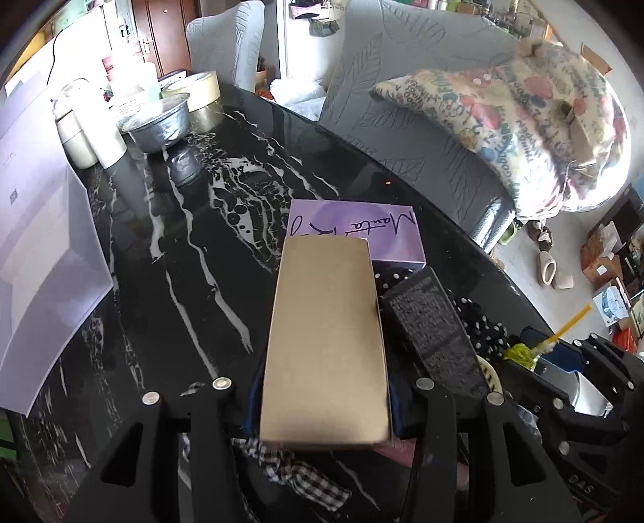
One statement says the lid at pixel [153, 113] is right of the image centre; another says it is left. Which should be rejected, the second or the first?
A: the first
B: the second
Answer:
A: the first
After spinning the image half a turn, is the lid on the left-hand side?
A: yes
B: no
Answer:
B: no
